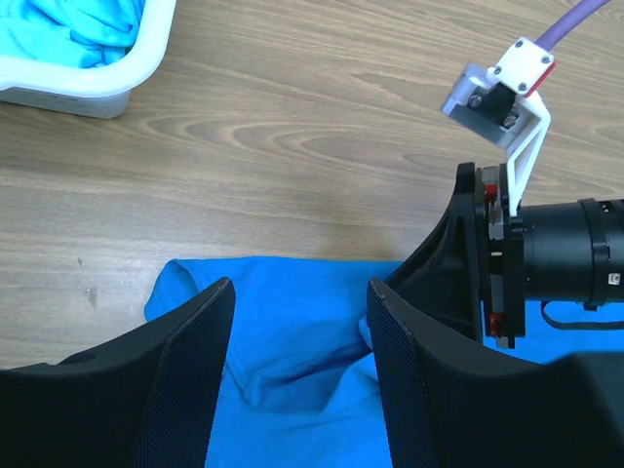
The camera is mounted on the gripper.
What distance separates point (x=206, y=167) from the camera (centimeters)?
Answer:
29.2
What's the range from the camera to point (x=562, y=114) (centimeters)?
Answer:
41.8
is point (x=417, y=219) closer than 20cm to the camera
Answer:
no
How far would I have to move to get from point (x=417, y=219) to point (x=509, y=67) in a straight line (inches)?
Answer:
6.9
